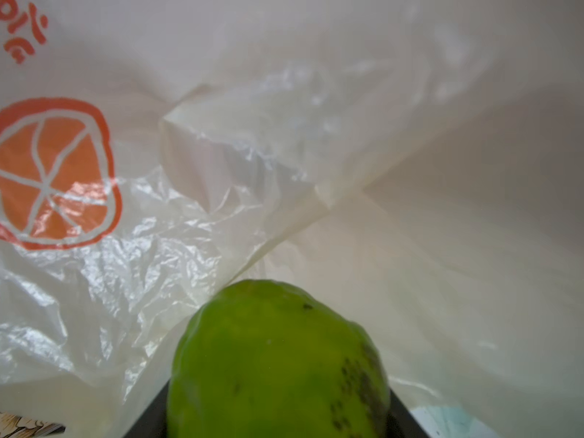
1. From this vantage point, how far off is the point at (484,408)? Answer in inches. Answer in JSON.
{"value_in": 5.3}
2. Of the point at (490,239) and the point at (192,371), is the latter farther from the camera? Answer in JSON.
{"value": false}
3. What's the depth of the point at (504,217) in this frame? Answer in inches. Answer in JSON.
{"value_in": 4.7}
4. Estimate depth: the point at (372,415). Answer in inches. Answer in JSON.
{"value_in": 2.5}
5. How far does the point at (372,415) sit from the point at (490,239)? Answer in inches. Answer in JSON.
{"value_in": 4.1}
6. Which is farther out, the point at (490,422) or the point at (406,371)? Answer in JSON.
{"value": "point at (406,371)"}
